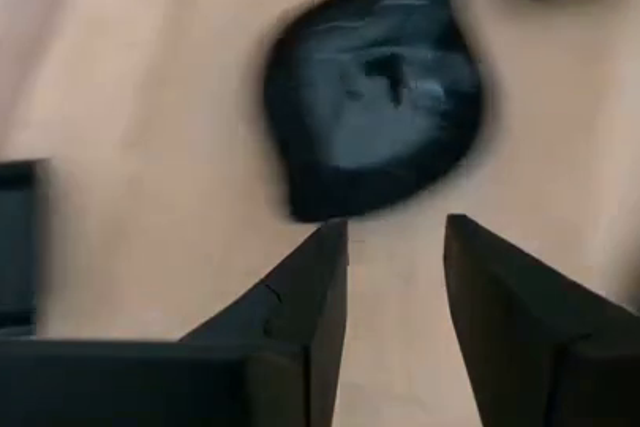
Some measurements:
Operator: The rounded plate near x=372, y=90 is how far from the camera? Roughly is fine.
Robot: roughly 0.20m
